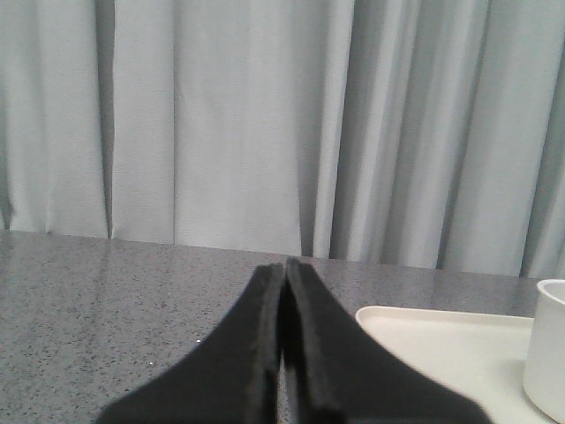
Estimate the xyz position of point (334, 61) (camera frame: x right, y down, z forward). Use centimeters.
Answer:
(7.3, -18.7, 62.0)

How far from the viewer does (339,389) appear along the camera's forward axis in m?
0.061

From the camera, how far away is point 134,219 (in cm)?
62.2

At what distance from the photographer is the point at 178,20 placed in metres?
0.595

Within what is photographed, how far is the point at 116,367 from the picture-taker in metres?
0.320

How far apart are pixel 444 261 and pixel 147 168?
0.493m

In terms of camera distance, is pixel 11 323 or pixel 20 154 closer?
pixel 11 323

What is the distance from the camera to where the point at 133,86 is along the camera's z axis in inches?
22.86

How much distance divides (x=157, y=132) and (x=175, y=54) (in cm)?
11.1

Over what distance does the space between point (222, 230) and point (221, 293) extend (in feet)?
0.573

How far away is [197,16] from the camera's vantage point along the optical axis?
60.4 cm

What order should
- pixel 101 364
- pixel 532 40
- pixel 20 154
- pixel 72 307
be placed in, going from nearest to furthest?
pixel 101 364
pixel 72 307
pixel 20 154
pixel 532 40

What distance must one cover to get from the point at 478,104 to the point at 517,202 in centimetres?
16.3

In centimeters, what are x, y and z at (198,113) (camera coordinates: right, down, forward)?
(-12.2, -11.3, 62.1)

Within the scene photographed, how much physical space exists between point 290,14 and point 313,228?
12.20 inches

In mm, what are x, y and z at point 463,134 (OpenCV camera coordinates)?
(281, -90, 681)

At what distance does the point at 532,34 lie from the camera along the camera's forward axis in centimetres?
64.1

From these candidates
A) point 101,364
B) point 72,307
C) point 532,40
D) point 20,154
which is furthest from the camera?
point 532,40

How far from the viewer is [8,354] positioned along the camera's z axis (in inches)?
12.59

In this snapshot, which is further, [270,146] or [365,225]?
[365,225]

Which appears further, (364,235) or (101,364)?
(364,235)

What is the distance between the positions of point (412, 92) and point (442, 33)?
0.093 metres

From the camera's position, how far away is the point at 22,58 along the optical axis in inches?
22.83
